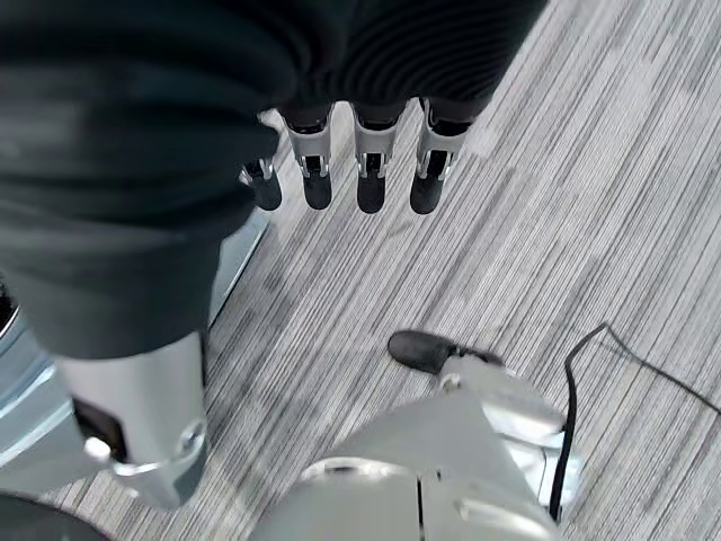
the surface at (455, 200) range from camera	60 centimetres.
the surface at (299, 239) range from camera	63 centimetres.
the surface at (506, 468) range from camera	17 centimetres.
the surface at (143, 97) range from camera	5 centimetres.
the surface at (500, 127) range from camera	61 centimetres.
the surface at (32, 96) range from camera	4 centimetres.
